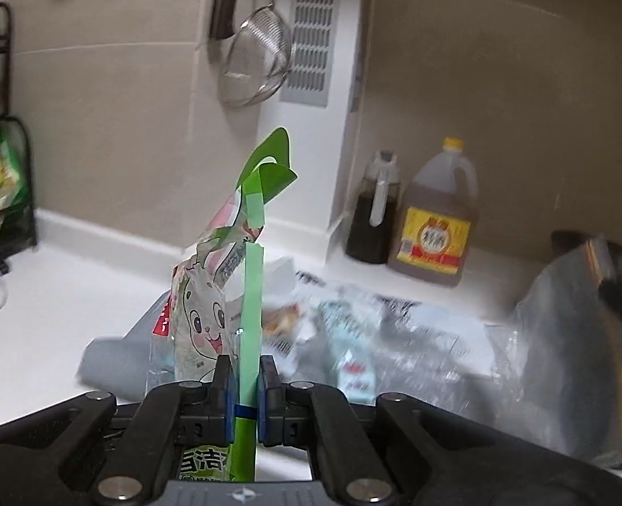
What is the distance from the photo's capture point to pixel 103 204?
57.0cm

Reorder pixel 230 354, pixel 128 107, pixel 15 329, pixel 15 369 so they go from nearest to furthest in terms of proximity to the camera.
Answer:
pixel 230 354, pixel 15 369, pixel 15 329, pixel 128 107

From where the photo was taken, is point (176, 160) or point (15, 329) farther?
point (176, 160)

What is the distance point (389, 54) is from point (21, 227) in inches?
28.83

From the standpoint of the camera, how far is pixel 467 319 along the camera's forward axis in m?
0.589

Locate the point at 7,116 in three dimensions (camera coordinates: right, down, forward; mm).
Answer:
(-471, -223, 521)

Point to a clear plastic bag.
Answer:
(401, 332)

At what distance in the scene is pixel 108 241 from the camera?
0.575 meters

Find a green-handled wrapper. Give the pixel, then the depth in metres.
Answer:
(251, 281), 0.142 metres

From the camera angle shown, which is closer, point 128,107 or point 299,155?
point 128,107

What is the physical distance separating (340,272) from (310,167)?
186 millimetres

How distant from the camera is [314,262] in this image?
2.460 ft

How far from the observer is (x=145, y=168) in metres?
0.532

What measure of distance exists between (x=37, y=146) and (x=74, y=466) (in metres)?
0.674

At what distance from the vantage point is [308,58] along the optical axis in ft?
2.124

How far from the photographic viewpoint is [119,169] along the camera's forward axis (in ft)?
1.782

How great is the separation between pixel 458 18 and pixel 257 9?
0.416 m

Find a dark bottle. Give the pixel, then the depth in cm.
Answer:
[376, 207], 72.3 cm

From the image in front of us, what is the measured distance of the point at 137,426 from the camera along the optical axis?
0.073 m

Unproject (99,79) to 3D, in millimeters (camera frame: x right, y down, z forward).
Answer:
(-286, -246, 503)
